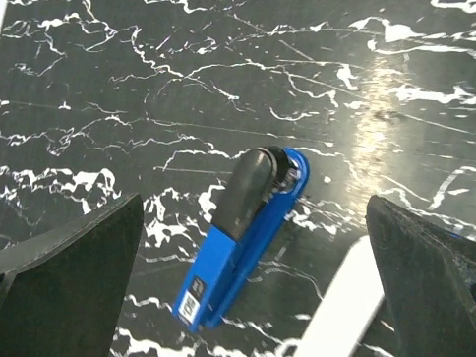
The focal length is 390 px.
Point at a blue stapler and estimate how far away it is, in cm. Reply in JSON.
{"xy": [267, 181], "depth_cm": 24.6}
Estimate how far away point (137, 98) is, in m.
0.366
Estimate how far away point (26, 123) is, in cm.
41.5
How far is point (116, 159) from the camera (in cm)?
36.4
